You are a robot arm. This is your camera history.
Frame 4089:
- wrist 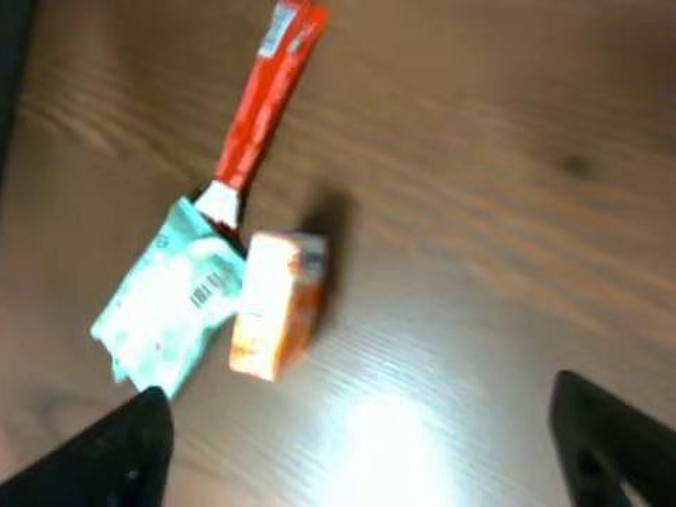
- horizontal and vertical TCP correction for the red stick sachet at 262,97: 2 in to the left; 2 in up
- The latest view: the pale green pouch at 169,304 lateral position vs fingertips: 5 in to the left
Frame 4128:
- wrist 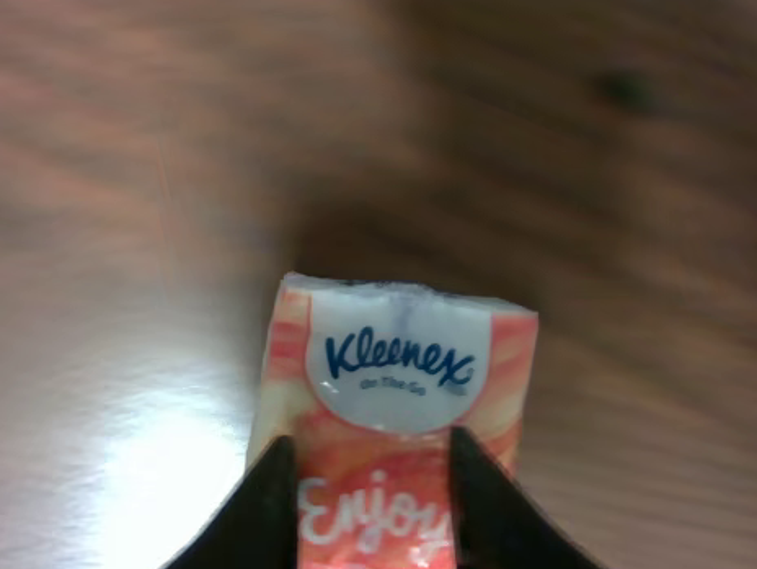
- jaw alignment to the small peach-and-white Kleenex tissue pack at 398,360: 0 in to the right; 1 in up
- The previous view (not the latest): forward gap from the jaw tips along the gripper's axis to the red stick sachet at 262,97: 9 in
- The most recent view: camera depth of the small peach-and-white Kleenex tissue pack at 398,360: 3 in
